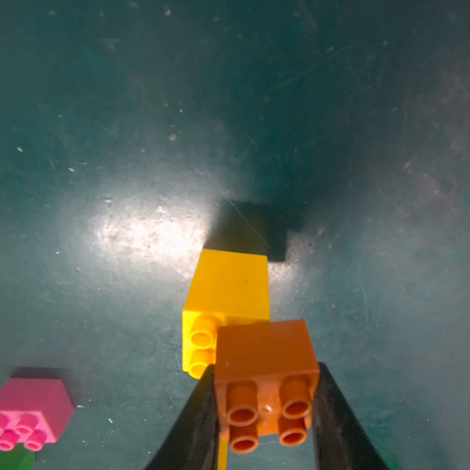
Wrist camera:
How far does the orange square brick seen at column 267, row 373 sit to either side of the jaws? Reply in plain English.
Around 0.2 cm right.
How far to the left or right of where the gripper is pointing is the pink brick seen at column 27, row 413? Reply in plain English.
Estimate: 13.2 cm left.
how much to move the arm left or right and up or down so it lines up with the yellow brick seen at column 228, row 296
Reply in plain English.
Needs 1.2 cm left and 2.2 cm up to point at the yellow brick seen at column 228, row 296.
What's the distance to the pink brick seen at column 27, row 413 from the camera position? Reply in plain English.
Maybe 15.0 cm.
wrist cam: the pink brick seen at column 27, row 413 above or below the jaws' center line, how far
Reply in plain English.
Approximately 6.6 cm down.
As seen by the hand camera, should the hand move up or down to line up on the orange square brick seen at column 267, row 373? Reply in plain English.
Up in the wrist-cam view.
